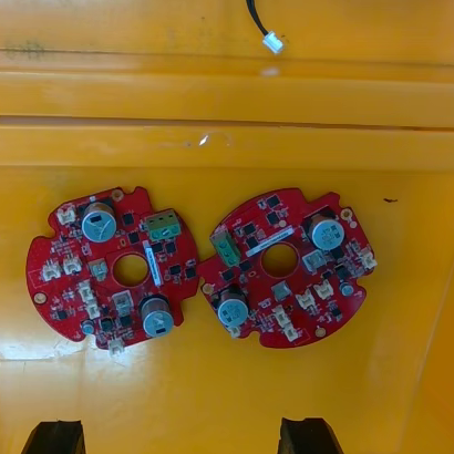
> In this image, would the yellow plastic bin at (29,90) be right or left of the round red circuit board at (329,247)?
left
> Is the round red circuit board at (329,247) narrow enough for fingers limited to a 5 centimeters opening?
no
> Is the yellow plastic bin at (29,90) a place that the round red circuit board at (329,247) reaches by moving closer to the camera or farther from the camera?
closer
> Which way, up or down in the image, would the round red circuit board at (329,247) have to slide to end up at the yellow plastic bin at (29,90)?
up
